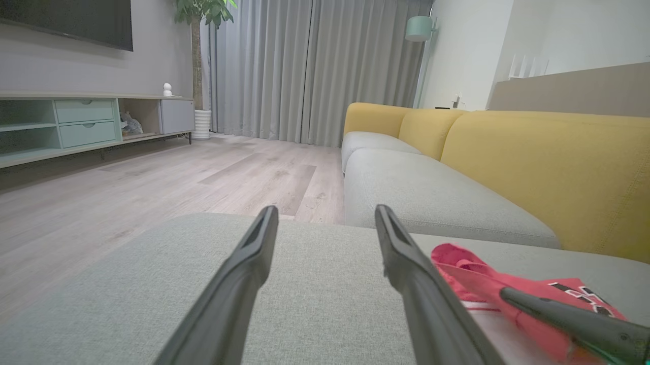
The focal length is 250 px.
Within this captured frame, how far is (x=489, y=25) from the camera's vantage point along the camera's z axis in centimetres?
174.6

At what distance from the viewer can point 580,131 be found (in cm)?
69.8

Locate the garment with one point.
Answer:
(473, 284)

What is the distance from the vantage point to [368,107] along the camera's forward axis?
107.59 inches

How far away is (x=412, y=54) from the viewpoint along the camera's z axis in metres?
3.27

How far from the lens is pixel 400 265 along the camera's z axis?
79 mm

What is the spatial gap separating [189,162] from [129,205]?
871 millimetres

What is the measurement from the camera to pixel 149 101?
7.127 feet

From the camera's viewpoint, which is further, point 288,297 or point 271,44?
point 271,44

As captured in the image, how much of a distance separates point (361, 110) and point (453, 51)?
1.02 m

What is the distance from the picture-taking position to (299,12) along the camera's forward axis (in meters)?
3.19

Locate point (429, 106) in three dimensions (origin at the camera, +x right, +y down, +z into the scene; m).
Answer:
(1.194, -0.990, 2.807)

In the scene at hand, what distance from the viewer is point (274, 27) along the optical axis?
325.6 centimetres

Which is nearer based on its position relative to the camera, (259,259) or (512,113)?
(259,259)

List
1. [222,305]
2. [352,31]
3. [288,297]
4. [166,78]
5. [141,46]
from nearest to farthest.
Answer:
[222,305]
[288,297]
[141,46]
[166,78]
[352,31]

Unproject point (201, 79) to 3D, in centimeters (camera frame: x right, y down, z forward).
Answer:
(-160.2, -149.2, 319.5)

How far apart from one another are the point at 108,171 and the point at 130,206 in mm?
685

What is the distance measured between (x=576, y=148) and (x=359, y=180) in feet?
2.21

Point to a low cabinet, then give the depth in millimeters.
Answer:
(75,127), 1482 millimeters
